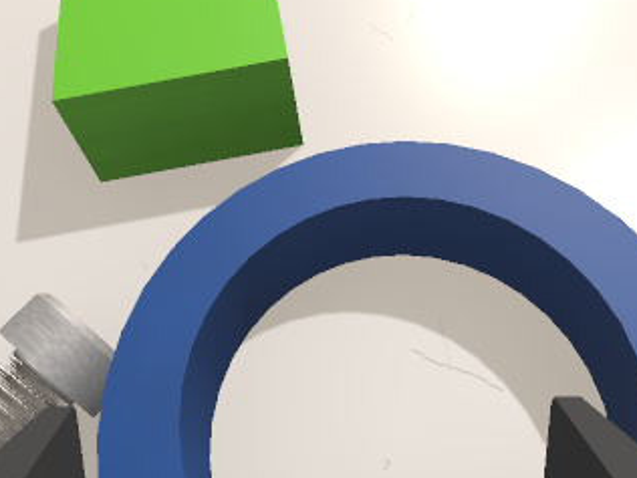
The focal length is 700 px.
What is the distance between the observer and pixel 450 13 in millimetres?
194

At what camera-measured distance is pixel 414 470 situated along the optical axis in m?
0.14

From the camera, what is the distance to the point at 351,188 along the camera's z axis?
0.14m

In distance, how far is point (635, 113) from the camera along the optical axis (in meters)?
0.17

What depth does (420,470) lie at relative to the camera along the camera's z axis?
0.14 m

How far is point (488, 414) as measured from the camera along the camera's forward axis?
0.457 ft

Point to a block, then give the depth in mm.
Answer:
(172,33), 155 mm
